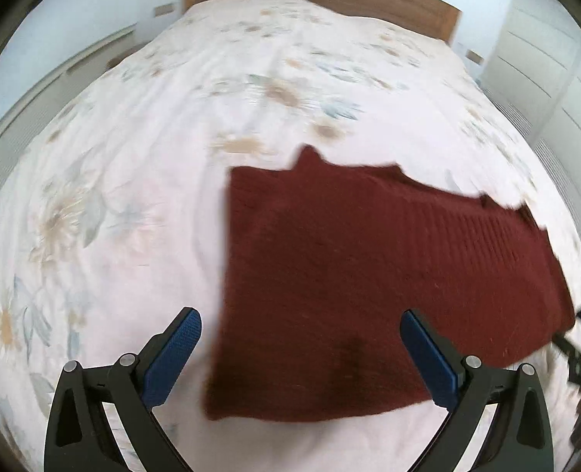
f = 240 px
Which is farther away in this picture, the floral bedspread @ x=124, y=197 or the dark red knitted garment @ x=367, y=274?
floral bedspread
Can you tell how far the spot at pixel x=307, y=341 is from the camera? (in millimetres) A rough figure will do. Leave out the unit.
150
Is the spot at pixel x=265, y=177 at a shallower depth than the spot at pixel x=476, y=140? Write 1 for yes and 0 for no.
1
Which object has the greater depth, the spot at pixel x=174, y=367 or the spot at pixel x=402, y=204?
spot at pixel x=402, y=204
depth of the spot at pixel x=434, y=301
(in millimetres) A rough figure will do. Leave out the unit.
175
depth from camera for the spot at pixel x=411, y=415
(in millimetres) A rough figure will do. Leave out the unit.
140
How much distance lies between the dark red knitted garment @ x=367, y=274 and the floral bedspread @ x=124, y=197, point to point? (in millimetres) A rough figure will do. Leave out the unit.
260
